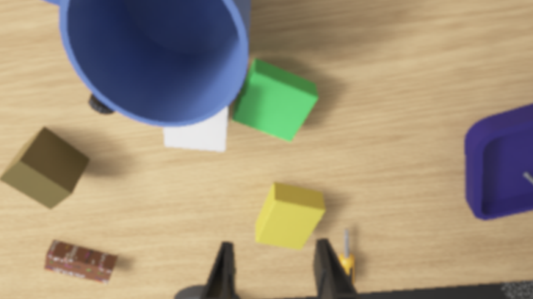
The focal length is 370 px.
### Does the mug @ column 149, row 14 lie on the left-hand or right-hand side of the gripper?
Left

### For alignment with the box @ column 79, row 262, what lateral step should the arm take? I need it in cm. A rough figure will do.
Left by 19 cm

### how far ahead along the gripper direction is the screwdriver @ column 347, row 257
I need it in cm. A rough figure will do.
15 cm

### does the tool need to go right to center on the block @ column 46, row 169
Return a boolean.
False

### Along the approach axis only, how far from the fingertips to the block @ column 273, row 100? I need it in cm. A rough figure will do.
14 cm

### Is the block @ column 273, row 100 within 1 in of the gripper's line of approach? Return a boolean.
True

